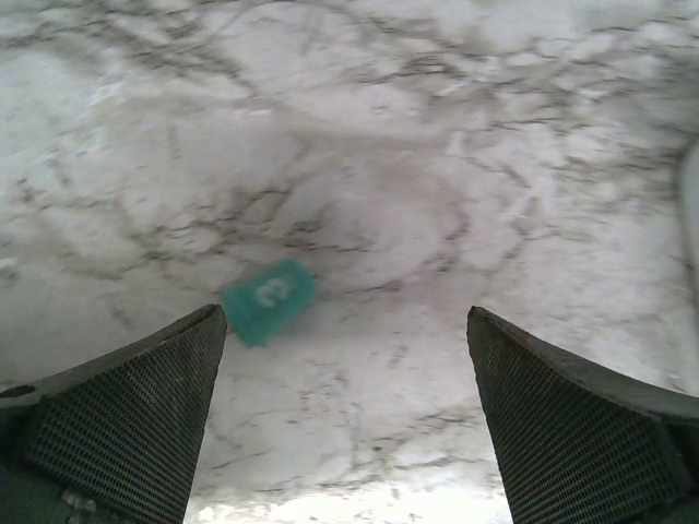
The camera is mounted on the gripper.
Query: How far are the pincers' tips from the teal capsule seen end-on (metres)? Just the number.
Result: 0.060
